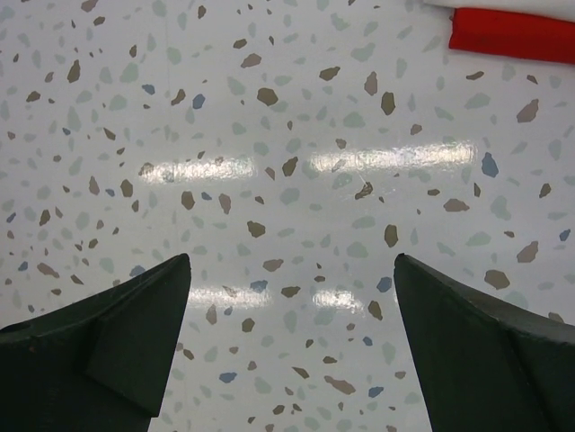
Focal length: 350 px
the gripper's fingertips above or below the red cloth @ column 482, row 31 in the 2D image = Below.
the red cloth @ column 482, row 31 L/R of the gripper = Right.
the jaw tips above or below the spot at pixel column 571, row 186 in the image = Below.
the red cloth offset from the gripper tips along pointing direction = 8 inches.
